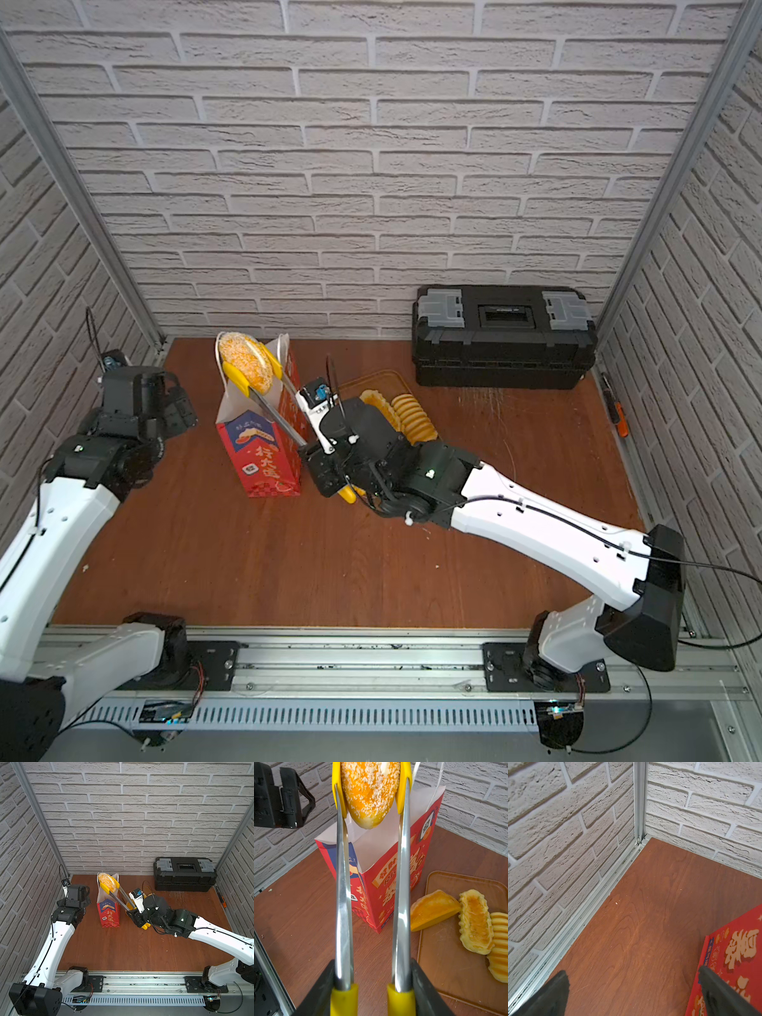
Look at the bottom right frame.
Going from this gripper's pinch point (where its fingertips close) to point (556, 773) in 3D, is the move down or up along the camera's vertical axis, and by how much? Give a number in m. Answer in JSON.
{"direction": "up", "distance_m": 0.231}

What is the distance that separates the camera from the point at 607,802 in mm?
374

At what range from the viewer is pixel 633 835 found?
0.593 meters

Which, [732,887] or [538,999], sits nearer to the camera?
[538,999]

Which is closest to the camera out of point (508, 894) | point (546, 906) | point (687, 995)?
point (508, 894)

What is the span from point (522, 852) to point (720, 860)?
569mm

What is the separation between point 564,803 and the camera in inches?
10.74

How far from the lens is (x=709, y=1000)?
0.080 m

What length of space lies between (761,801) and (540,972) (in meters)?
0.679

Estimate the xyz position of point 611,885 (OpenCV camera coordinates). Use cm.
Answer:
(-8.0, -1.1, 47.7)

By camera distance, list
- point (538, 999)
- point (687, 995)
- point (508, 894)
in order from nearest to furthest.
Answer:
point (538, 999) < point (508, 894) < point (687, 995)

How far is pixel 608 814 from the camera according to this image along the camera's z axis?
40.1cm

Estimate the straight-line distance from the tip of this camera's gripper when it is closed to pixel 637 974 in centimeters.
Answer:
27.4

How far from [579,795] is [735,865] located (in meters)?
0.519

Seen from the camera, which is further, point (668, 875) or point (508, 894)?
point (668, 875)

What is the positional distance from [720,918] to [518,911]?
48.4 centimetres

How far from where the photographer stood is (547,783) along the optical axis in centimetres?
23.5

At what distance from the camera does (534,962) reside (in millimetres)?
377

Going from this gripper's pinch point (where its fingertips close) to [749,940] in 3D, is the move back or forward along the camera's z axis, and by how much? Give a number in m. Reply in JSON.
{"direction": "forward", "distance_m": 0.110}

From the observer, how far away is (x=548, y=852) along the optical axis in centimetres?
28.6

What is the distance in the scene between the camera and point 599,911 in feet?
1.351

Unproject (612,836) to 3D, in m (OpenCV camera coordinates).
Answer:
(-0.072, -0.159, 0.464)

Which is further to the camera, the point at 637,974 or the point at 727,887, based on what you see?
the point at 727,887

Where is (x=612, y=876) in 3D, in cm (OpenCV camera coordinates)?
(-8.3, -4.2, 52.3)

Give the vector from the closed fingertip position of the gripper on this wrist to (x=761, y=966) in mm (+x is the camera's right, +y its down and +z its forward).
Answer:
(149, 34, 71)

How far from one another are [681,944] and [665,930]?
0.168ft

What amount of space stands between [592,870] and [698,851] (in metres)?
0.389
